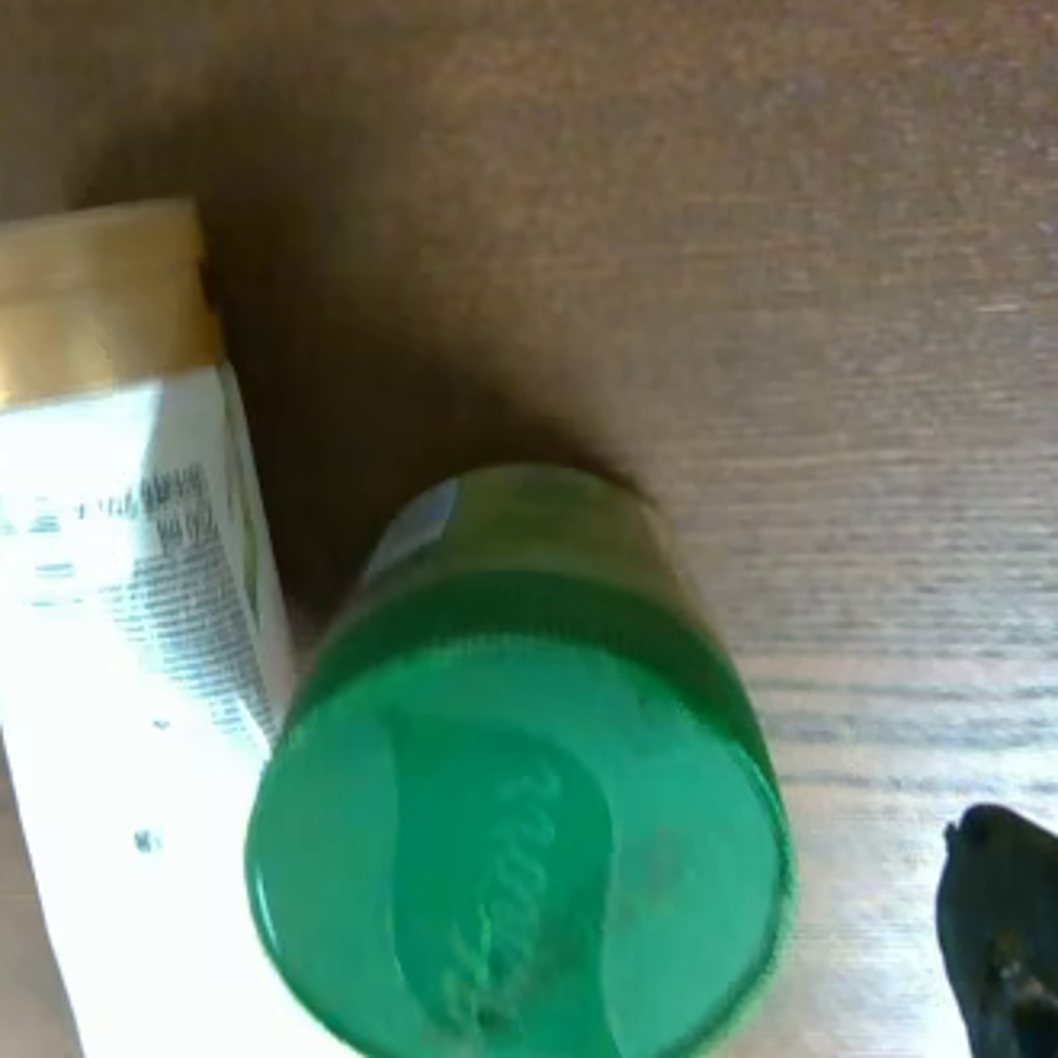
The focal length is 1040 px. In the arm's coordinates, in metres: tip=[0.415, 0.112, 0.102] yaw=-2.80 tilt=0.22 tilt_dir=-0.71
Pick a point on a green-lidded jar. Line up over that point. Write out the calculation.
Green-lidded jar: pixel (517, 751)
Spot straight below the gripper: (435, 727)
Gap right in the picture ≈ 0.010 m
Gap up in the picture ≈ -0.002 m
Picture right, in the arm's axes = (cos(yaw), sin(yaw)) = (cos(-2.80), sin(-2.80)) = (-0.942, -0.335)
Picture up, in the arm's axes = (-sin(yaw), cos(yaw)) = (0.335, -0.942)
Move = gap right × picture right + gap up × picture up = 0.010 × (-0.942, -0.335) + (-0.002) × (0.335, -0.942) = (-0.010, -0.001) m
New position = tip + move = (0.415, 0.112) + (-0.010, -0.001) = (0.405, 0.111) m
Length of the move = √((-0.010)² + (-0.001)²) = 0.010 m
Lined up before the move (within 0.02 m)? 0.010 < 0.02, so yes
